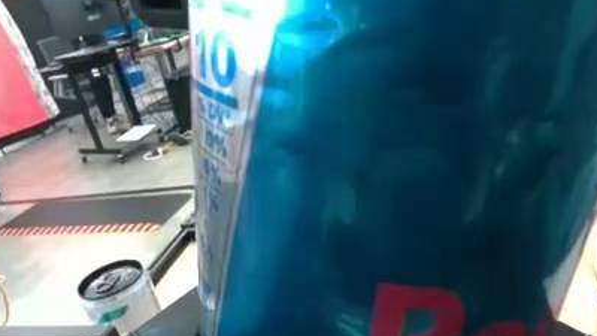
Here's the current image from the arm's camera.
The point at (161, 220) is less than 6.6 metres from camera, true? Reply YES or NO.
YES
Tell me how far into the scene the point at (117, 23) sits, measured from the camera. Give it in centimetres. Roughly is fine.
Depth: 422 centimetres.
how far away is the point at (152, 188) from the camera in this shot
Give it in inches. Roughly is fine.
The camera is 138 inches from the point at (152, 188).
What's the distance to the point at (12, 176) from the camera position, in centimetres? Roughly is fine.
I'd estimate 446 centimetres.
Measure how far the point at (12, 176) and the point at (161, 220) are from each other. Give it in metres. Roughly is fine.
approx 2.34 metres
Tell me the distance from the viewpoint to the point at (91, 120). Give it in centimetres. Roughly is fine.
449 centimetres or so.
